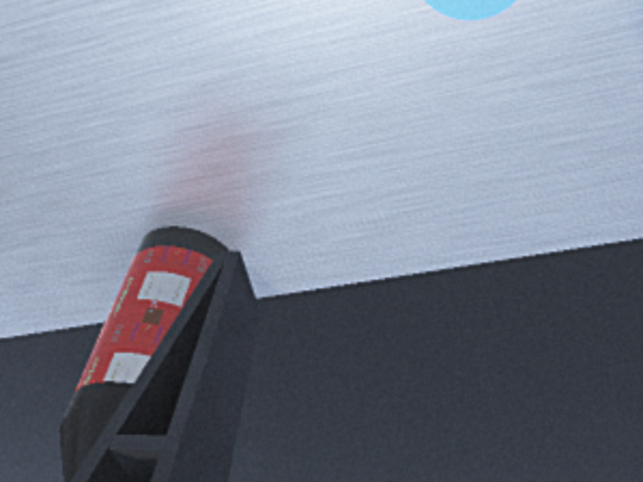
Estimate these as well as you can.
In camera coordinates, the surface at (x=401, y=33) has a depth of 31.4cm.
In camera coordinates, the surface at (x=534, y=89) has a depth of 32.3cm.
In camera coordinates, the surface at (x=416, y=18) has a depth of 30.7cm.
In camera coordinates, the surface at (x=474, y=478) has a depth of 247.0cm.
